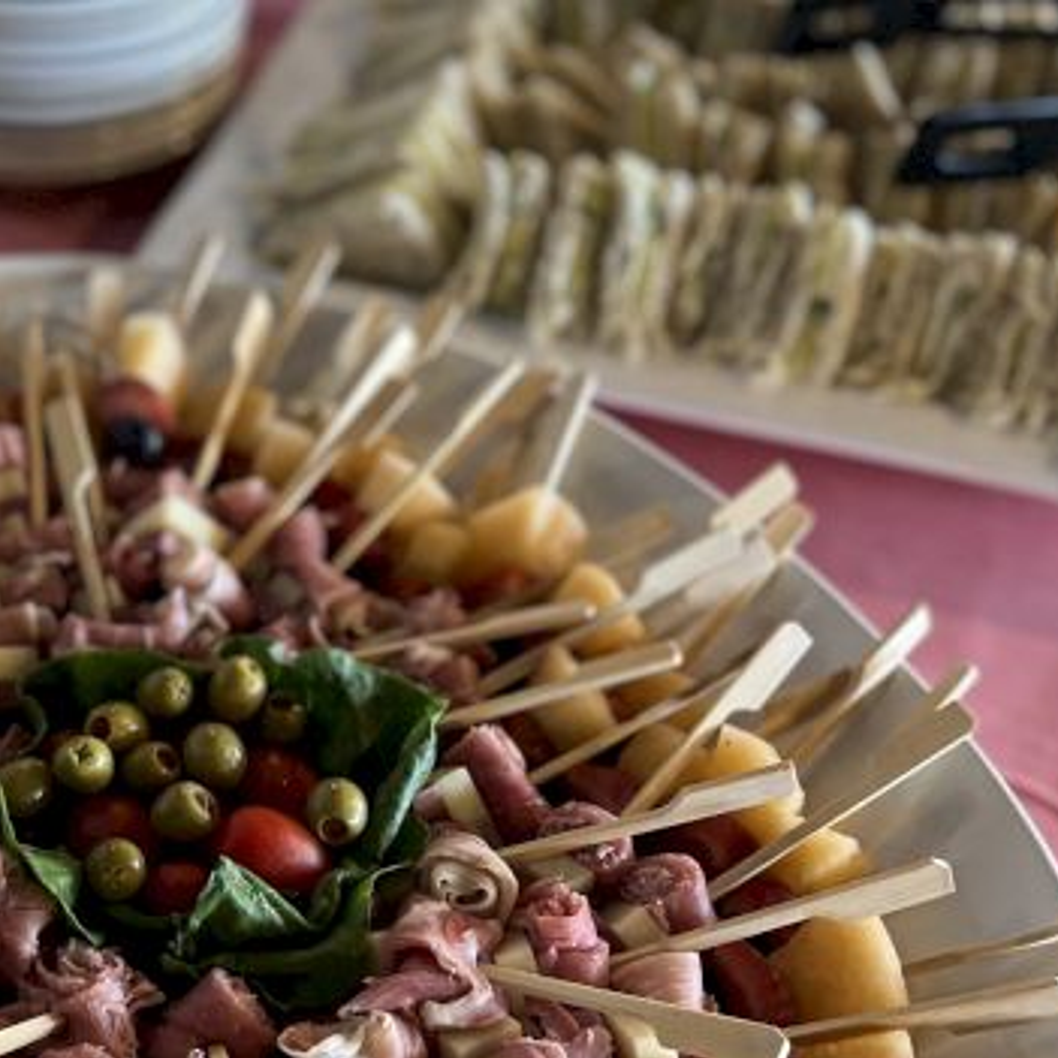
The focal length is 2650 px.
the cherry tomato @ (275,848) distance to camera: 0.623 m.
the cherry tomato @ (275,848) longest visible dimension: 0.026 m.
